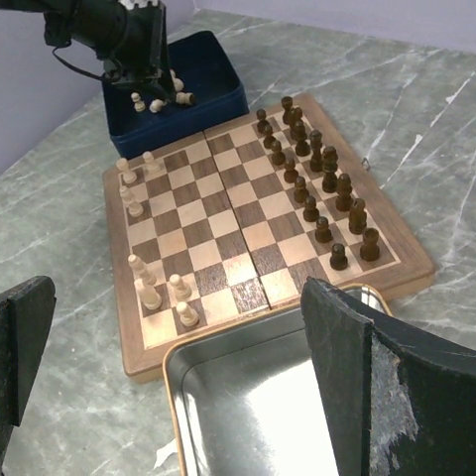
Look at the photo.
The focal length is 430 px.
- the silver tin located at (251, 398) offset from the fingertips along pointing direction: 4.9 centimetres
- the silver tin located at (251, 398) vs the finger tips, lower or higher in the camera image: lower
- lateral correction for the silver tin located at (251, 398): 5.5 centimetres to the right
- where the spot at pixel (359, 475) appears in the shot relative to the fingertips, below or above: below
